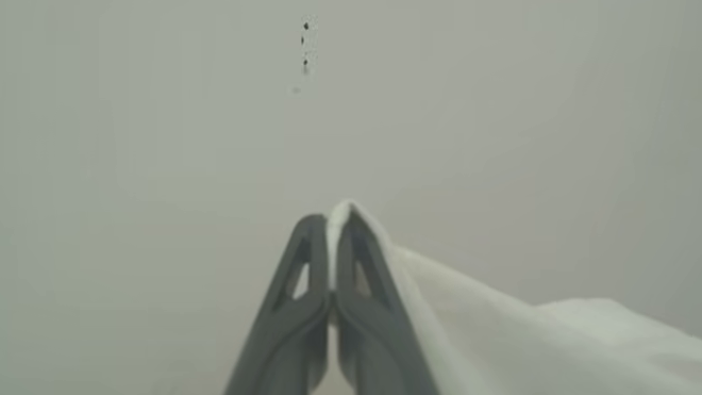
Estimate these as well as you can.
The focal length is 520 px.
Please report the distance between the lens and the surface at (202, 111).
(1) 221 mm
(2) 894 mm
(3) 110 mm
(4) 444 mm
4
I want the one farther from the camera, the surface at (66, 358) or the surface at (178, 10).
(1) the surface at (178, 10)
(2) the surface at (66, 358)
1
what is distance between the surface at (74, 166) and the surface at (239, 157)
(1) 462 mm
(2) 249 mm
(3) 134 mm
3
What's the camera depth reading for the surface at (74, 166)?
(1) 422 mm
(2) 632 mm
1
